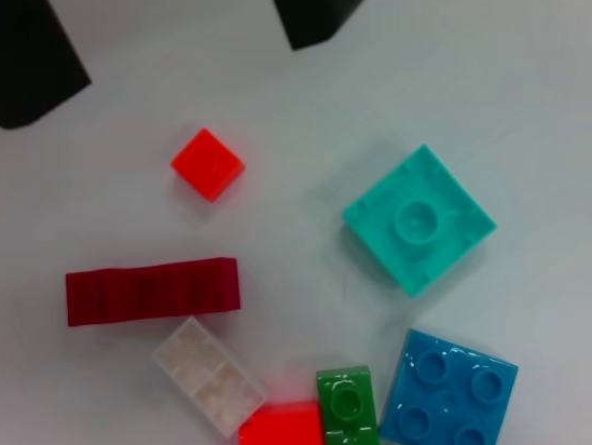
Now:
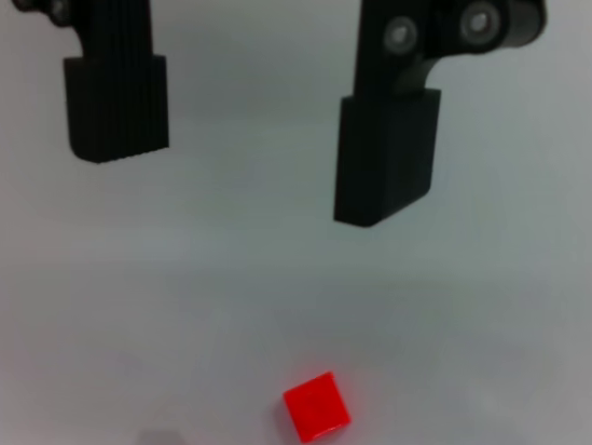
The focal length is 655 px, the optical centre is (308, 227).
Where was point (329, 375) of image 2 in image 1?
[205, 131]
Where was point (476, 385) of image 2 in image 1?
[342, 88]
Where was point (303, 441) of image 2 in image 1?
[209, 200]
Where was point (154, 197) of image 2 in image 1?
out of view
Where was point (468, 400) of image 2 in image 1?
[340, 104]
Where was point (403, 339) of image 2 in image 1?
[263, 76]
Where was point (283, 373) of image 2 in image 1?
[165, 152]
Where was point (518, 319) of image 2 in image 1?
[358, 13]
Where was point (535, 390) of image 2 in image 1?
[395, 70]
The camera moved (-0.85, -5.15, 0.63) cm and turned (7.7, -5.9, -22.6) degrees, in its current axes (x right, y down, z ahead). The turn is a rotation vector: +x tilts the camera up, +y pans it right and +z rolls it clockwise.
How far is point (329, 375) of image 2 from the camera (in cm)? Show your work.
Same point in image 1: (205, 131)
Lens distortion: small
With the camera's turn undone = (205, 131) rotated by (-7.7, 5.9, 22.6) degrees = (299, 200)
Shift in y = 200 - 375 = -175 px
Pixels from centre = 200 - 227 = -27 px
Depth = (focal length × move down - pixels from centre × move ahead) / shift = (655 × (-5.15) - (-27) × 0.63) / (-175) = (-3373.25 - (-17.01)) / (-175) = -3356.24 / (-175) = 19.2 cm
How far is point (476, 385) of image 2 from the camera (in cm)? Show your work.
Same point in image 1: (342, 88)
Lens distortion: small
With the camera's turn undone = (342, 88) rotated by (-7.7, 5.9, 22.6) degrees = (441, 211)
Shift in y = 211 - 385 = -174 px
Pixels from centre = 211 - 227 = -16 px
Depth = (focal length × move down - pixels from centre × move ahead) / shift = (655 × (-5.15) - (-16) × 0.63) / (-174) = (-3373.25 - (-10.08)) / (-174) = -3363.17 / (-174) = 19.3 cm
